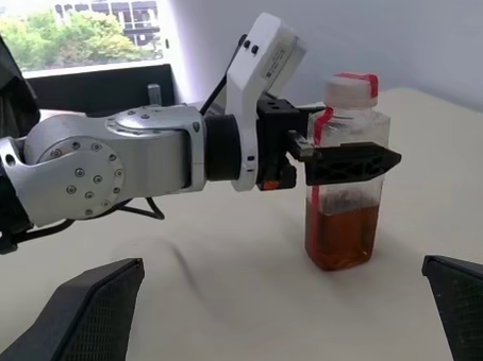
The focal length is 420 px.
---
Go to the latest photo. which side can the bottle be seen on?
right

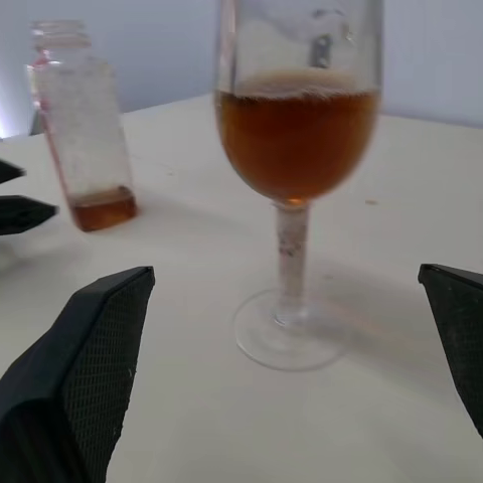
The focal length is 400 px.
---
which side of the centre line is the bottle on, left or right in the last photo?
left

